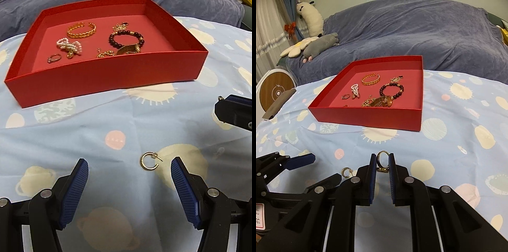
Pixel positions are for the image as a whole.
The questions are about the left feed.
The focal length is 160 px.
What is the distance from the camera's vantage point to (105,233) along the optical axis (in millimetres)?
110

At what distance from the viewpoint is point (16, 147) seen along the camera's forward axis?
142 millimetres

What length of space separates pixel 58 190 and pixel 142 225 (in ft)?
0.251

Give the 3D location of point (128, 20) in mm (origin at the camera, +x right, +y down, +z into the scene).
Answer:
(4, -228, 295)

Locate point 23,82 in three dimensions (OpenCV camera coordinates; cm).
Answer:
(-10.8, -4.4, 14.2)

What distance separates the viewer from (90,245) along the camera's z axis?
104 millimetres

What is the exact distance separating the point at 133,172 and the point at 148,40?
0.740ft

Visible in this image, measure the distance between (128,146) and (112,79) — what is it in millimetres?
76

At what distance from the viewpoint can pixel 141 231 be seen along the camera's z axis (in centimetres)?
11.2

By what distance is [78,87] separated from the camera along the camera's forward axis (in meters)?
0.171

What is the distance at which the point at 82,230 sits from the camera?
0.110 metres

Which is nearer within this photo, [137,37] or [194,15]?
[137,37]

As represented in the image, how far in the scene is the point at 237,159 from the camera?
147mm

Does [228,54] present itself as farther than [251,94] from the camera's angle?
Yes

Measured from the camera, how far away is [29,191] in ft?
0.401

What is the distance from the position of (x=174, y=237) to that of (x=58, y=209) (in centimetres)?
10.0

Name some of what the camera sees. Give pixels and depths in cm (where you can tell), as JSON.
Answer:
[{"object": "small ring", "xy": [54, 58]}, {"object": "gold hoop earring", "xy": [148, 160]}, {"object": "dark bead bracelet", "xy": [126, 38]}, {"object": "red tray", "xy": [103, 83], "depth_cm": 17.5}, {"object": "gold bangle", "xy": [81, 30]}]

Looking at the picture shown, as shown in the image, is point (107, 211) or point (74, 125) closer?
point (107, 211)
